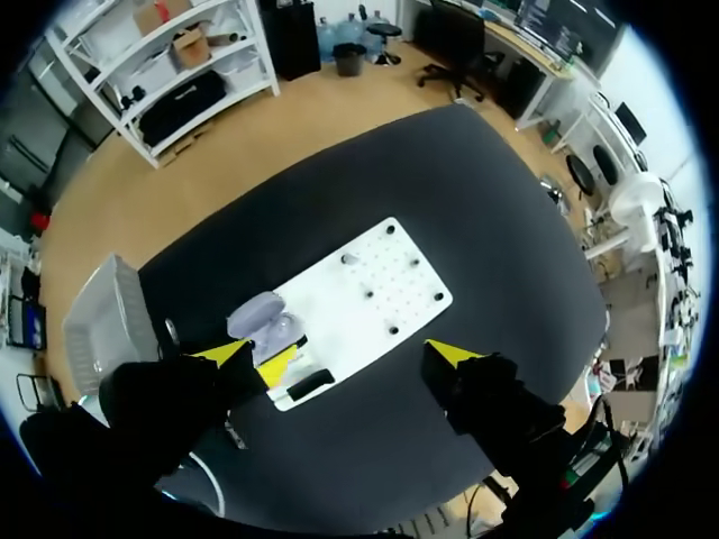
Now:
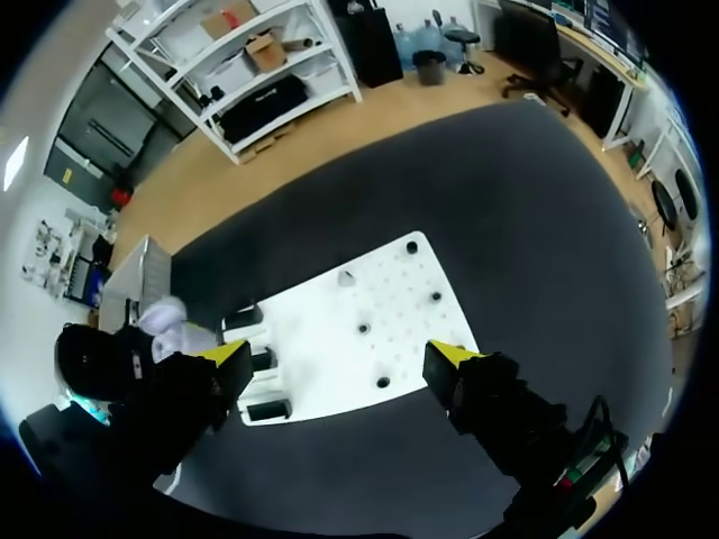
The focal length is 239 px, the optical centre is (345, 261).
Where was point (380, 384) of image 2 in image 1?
[392, 331]
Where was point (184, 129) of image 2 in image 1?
[98, 136]
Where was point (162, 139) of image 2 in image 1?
[75, 149]
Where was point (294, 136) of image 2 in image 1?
[214, 134]
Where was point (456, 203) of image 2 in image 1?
[413, 194]
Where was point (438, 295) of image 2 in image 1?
[416, 261]
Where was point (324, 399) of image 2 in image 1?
[351, 358]
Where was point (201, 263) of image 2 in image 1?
[181, 271]
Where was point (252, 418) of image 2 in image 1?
[293, 398]
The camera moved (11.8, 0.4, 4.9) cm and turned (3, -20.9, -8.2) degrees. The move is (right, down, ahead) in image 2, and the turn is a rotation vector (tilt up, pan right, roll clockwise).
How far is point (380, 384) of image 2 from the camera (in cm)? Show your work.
Same point in image 1: (392, 331)
Lens distortion: too large to triangulate
Depth by eye ≈ 21.2 cm
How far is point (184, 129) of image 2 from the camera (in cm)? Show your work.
Same point in image 1: (98, 136)
Lens distortion: too large to triangulate
Depth by eye ≈ 263.3 cm
